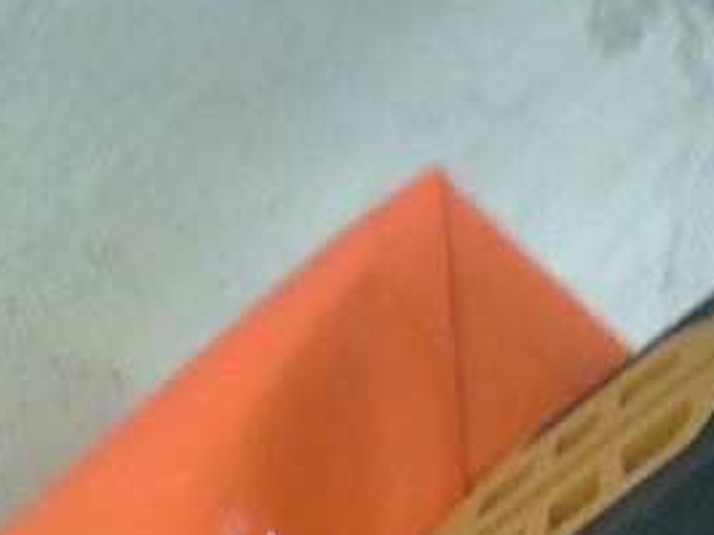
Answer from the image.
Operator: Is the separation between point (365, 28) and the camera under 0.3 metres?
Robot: No.
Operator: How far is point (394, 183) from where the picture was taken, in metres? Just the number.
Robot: 0.366
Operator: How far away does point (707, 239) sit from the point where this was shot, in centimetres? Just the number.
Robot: 43.3
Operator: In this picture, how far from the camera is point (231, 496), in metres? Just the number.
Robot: 0.136
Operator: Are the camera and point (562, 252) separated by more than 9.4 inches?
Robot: Yes.
